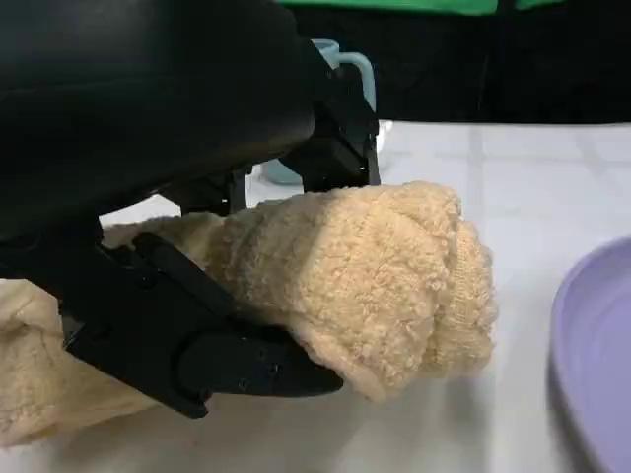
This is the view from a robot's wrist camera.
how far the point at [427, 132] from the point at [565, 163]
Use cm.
13.1 centimetres
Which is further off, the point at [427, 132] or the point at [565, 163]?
The point at [427, 132]
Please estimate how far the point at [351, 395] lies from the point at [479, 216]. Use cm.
15.8 centimetres
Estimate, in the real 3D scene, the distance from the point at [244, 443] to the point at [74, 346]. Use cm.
8.8 centimetres
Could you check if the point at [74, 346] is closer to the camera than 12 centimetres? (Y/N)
Y
